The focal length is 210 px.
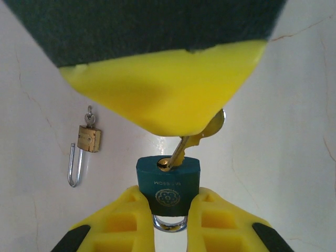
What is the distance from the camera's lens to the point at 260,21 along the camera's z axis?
0.098 feet

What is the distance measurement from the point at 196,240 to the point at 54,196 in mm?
284

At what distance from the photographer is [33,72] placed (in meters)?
0.30

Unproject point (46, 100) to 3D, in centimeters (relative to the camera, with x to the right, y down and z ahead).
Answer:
(-17.0, -3.5, 28.5)

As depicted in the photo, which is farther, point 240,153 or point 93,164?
point 93,164

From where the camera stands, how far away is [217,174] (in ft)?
0.57

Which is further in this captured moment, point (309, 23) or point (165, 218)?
point (309, 23)

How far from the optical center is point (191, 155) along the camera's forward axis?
0.18 meters

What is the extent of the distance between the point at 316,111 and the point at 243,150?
2.22 inches

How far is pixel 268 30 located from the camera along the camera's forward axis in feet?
0.10

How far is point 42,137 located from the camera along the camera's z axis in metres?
0.29

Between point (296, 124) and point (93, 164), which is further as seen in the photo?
point (93, 164)

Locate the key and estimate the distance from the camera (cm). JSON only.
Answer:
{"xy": [179, 150], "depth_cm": 7.3}

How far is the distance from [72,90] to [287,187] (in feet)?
0.83

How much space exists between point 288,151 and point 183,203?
10.7cm

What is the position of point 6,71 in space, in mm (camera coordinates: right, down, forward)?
(-265, -88, 334)

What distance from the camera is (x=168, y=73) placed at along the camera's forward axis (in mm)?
35

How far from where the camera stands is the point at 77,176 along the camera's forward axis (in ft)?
0.83
